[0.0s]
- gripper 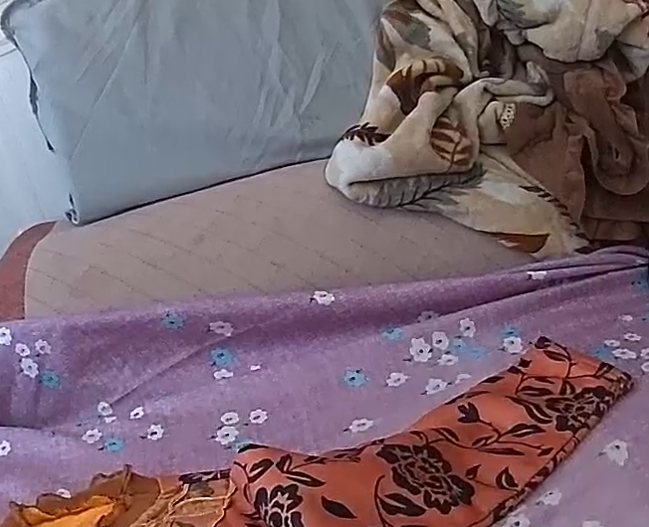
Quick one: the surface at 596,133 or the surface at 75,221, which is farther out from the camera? surface at 75,221
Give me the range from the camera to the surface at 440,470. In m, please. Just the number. 0.418
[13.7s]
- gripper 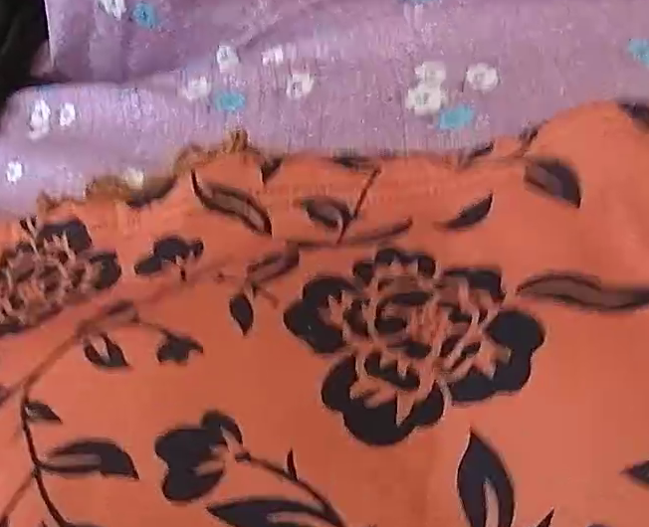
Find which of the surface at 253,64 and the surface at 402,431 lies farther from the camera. surface at 253,64
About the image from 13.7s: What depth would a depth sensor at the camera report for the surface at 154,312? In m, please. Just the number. 0.201
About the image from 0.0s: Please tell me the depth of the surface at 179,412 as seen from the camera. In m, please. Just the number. 0.608
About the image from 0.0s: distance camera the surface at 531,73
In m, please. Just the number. 0.747
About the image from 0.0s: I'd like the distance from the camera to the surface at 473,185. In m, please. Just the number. 0.709
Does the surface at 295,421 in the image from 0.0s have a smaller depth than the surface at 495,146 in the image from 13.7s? No.
